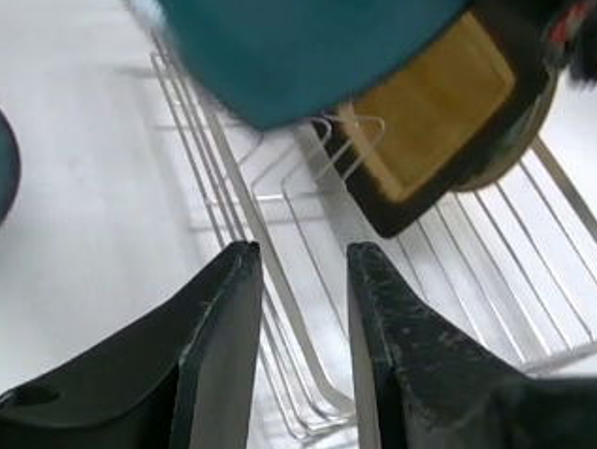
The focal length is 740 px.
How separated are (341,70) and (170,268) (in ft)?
0.791

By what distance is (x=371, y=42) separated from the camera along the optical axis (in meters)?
0.377

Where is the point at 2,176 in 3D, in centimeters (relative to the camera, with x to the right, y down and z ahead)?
(-20.6, -3.4, 52.1)

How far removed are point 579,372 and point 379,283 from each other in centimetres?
58.6

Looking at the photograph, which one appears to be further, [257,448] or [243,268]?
[257,448]

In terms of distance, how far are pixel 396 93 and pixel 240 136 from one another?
146 millimetres

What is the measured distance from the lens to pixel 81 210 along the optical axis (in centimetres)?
55.5

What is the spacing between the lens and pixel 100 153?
591 mm

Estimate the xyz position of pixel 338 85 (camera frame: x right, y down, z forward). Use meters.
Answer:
(0.020, -0.071, 0.372)

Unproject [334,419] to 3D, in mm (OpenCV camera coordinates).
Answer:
(25, 135, 523)

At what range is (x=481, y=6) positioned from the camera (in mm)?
377

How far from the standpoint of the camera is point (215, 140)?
63.3cm

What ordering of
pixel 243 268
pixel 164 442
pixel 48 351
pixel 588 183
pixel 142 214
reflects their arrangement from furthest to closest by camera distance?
pixel 588 183
pixel 142 214
pixel 48 351
pixel 243 268
pixel 164 442

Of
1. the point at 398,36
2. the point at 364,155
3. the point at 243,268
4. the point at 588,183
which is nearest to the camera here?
the point at 243,268

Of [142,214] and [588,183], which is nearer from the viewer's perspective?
[142,214]

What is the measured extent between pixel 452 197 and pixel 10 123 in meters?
0.406

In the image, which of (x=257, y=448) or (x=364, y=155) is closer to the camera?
(x=257, y=448)

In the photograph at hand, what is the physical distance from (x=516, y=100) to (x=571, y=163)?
1.099 feet

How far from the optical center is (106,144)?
60.1 centimetres

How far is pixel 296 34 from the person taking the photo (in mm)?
372

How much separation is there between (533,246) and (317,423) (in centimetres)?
31.6

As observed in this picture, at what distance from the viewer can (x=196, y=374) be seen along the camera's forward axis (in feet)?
0.290

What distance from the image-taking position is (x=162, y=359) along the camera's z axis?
3.46 inches
